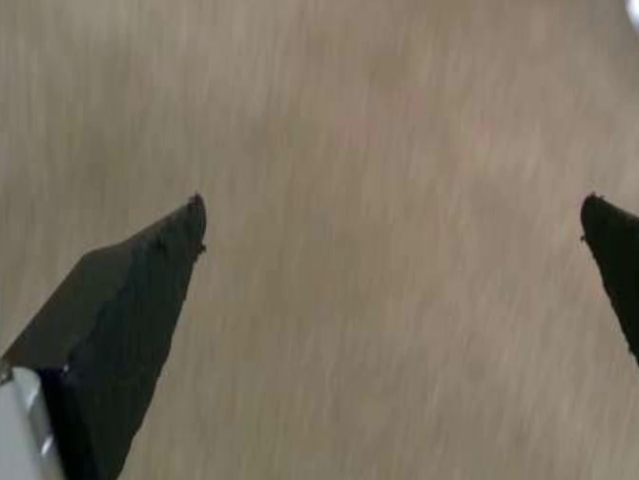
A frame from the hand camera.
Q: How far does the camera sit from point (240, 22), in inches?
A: Maybe 18.6 in.
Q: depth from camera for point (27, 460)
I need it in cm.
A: 6.5 cm or so.
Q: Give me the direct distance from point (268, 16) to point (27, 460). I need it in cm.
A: Approximately 46.3 cm.
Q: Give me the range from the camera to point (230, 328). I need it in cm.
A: 33.2 cm or so.
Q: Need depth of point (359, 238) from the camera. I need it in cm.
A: Approximately 38.4 cm.
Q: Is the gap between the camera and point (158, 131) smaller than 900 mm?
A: yes
